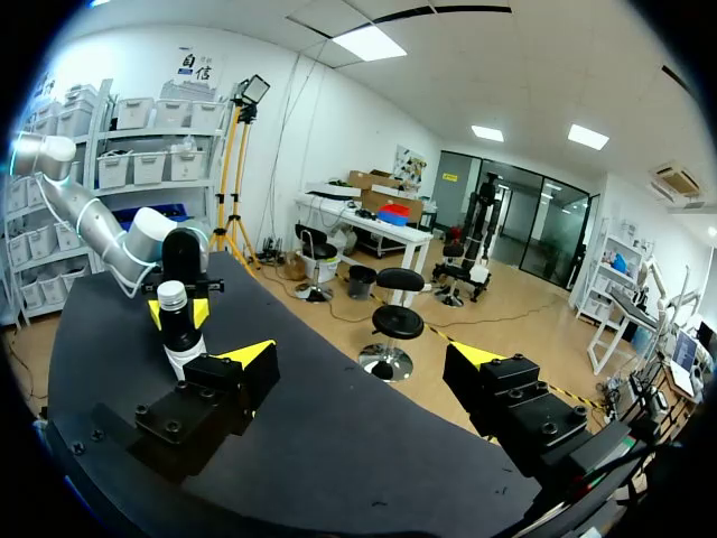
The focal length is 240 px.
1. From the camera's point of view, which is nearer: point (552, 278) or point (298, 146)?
Point (298, 146).
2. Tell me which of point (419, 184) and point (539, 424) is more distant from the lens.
Point (419, 184).
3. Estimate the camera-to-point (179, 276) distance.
Around 0.29 meters.
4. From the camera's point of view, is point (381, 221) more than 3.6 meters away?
No.
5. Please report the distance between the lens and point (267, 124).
Around 1.96 meters.
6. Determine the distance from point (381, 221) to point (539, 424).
Around 2.08 meters.
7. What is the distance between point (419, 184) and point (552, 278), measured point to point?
Around 3.47 meters.
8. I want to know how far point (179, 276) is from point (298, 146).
Around 2.53 meters.
